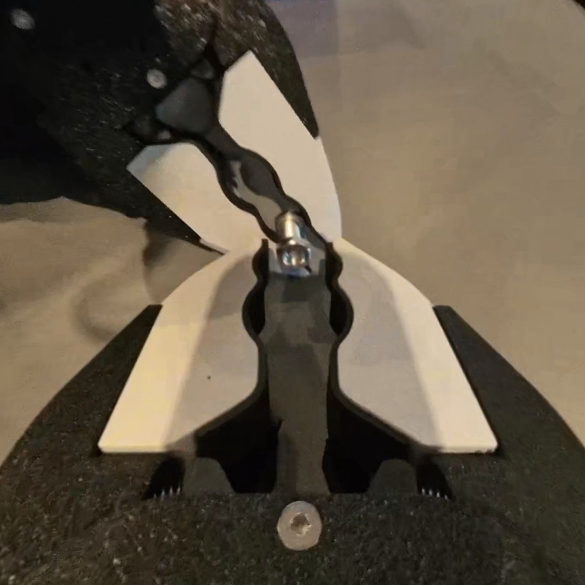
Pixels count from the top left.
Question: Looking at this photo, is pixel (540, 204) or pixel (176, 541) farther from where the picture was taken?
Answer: Pixel (540, 204), I'd say.

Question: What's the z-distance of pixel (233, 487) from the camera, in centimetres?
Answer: Depth: 15.1 cm.

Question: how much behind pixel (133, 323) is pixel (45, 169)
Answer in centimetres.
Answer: Pixel (45, 169) is 11.7 cm farther back.

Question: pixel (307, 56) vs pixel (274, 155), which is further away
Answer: Pixel (307, 56) is further away.

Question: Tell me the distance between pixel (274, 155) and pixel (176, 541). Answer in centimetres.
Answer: Roughly 13.3 cm.

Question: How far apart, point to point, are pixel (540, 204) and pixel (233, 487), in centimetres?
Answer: My estimate is 23.0 cm.

